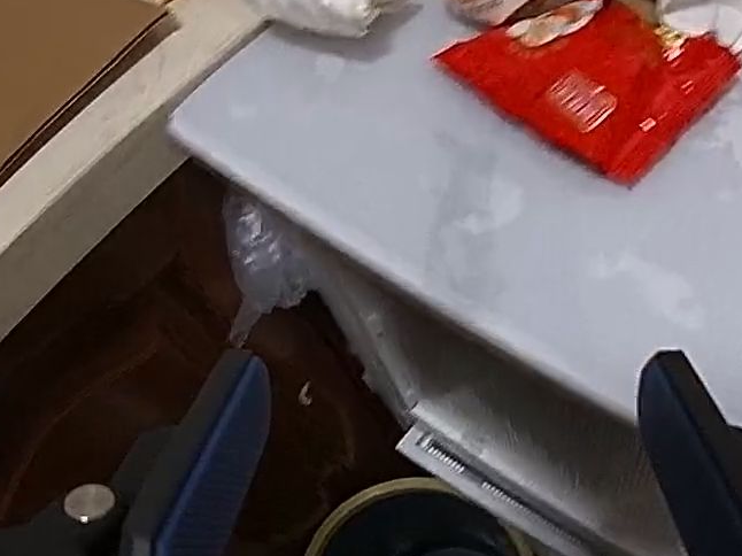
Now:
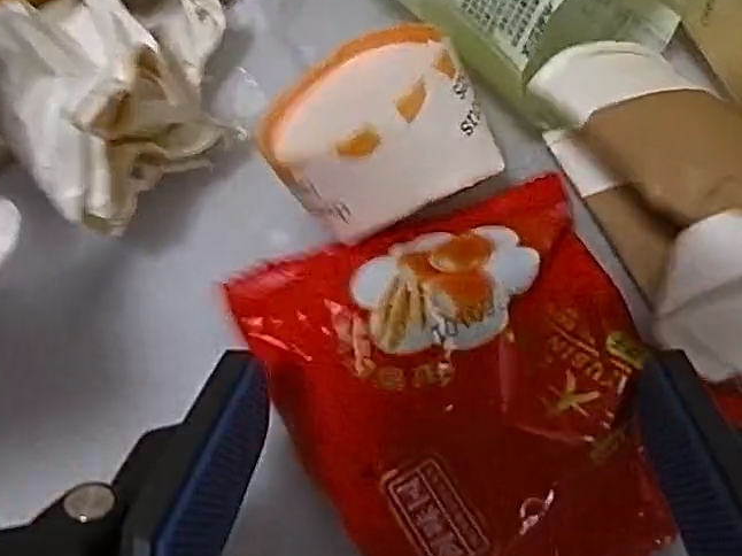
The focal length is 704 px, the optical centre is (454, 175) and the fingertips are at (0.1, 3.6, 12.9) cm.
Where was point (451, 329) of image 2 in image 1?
[565, 27]
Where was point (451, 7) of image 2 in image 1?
out of view
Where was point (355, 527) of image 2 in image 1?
[536, 130]
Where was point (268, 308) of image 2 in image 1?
[462, 53]
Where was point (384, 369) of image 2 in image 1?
[535, 52]
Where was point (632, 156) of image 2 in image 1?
out of view
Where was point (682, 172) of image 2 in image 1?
out of view
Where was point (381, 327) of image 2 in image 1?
[529, 38]
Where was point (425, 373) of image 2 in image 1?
[556, 47]
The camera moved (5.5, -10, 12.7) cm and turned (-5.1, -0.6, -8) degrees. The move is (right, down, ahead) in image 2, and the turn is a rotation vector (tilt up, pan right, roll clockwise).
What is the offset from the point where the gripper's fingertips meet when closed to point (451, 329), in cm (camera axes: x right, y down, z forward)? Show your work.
Same point in image 1: (565, 27)
Lens distortion: small
Corrected for the turn = (565, 27) rotated by (5.1, 0.6, 8) degrees = (600, -22)
Disparity in y = -22 - 329 = -351 px
Pixels from centre = -22 - 175 = -197 px
Depth = (focal length * move down - pixels from centre * move ahead) / disparity = (704 * (-10) - (-197) * 12.7) / (-351) = (-7040 - (-2501.9)) / (-351) = -4538.1 / (-351) = 12.9 cm
Right of the camera = (x - centre x) * depth / focal length = (451 - 454) * 12.9 / 704 = -0.1 cm
Down from the camera = (y - centre y) * depth / focal length = (329 - 175) * 12.9 / 704 = 2.8 cm
Offset = (right, down, depth) - fingertips = (-0.1, 2.8, 12.9) - (0.1, 3.6, 12.9) = (-0.2, -0.8, 0.0) cm
Is that point where the fingertips would close? yes
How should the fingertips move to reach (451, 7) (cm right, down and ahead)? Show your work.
Same point in image 1: out of view, so can't triangulate
Depth ≈ 16.3 cm
Right of the camera = (x - centre x) * depth / focal length = (451 - 454) * 16.3 / 704 = -0.1 cm
Down from the camera = (y - centre y) * depth / focal length = (7 - 175) * 16.3 / 704 = -3.9 cm
Offset = (right, down, depth) - fingertips = (-0.1, -3.9, 16.3) - (0.1, 3.6, 12.9) = (-0.2, -7.5, 3.4) cm
Is that point where the fingertips would close? no
